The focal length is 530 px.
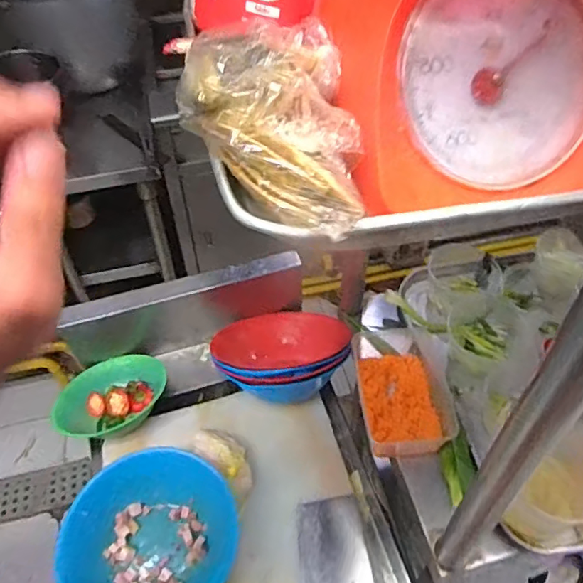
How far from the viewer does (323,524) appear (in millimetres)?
747

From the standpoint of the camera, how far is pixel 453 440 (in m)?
0.70

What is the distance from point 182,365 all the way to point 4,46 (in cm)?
89.2

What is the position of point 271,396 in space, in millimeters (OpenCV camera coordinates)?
(-30, 155, 808)

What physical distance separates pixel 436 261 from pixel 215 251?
0.91m

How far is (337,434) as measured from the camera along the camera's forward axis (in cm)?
83.9

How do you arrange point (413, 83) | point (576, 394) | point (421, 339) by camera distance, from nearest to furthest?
point (413, 83) → point (576, 394) → point (421, 339)

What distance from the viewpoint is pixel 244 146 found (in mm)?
231

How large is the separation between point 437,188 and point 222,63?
0.385 ft

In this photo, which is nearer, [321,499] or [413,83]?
[413,83]

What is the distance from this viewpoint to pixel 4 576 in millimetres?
1397

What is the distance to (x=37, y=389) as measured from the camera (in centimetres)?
157.9

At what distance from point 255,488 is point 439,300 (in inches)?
16.05

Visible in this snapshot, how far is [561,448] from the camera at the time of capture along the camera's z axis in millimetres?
674

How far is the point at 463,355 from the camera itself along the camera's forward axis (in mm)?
780

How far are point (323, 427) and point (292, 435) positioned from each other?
0.05 metres

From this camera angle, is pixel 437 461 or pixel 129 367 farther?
pixel 129 367

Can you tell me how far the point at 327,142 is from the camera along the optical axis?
0.24 meters

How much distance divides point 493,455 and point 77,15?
1.34m

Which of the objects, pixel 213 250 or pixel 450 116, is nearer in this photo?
pixel 450 116

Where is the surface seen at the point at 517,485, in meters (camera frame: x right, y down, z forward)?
(0.187, 0.159, 0.447)

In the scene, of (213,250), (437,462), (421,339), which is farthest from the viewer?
(213,250)

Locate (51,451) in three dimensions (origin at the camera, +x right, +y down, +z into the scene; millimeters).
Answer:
(-688, 457, 1575)
